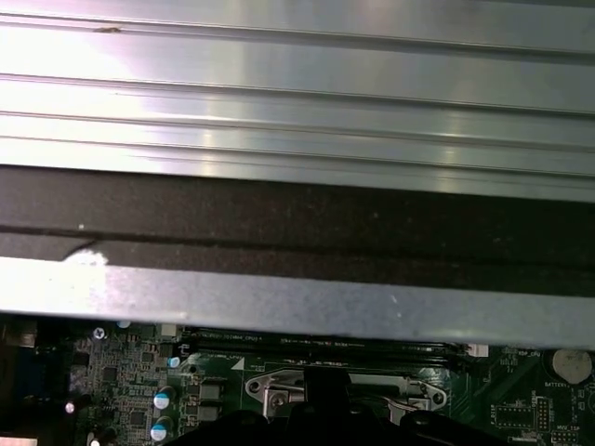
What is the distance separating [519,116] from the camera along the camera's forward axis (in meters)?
0.220

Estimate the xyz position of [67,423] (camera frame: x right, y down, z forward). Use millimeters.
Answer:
(-113, 96, 179)

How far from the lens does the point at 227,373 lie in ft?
0.617

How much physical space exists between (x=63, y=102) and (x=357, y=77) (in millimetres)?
177

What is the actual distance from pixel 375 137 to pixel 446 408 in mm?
153

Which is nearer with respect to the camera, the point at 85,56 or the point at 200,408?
the point at 200,408

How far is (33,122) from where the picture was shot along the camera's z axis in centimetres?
21.6

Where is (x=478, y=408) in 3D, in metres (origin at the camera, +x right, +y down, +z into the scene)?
(0.093, 0.093, 0.187)

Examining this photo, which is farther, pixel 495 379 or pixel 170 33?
pixel 170 33

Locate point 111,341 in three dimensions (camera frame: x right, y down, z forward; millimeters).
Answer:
(-97, 59, 189)

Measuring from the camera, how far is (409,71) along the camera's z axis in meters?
0.221

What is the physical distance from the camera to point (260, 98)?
0.220m

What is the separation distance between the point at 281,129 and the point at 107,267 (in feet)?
0.608

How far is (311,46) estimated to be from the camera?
0.222m

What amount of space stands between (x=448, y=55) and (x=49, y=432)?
11.47 inches

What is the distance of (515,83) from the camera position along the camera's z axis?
0.724ft

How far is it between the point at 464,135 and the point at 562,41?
0.086 meters

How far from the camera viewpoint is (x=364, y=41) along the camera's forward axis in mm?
223

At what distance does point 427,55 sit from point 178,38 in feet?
0.499

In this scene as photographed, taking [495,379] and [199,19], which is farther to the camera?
[199,19]

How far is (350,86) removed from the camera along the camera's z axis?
220 mm
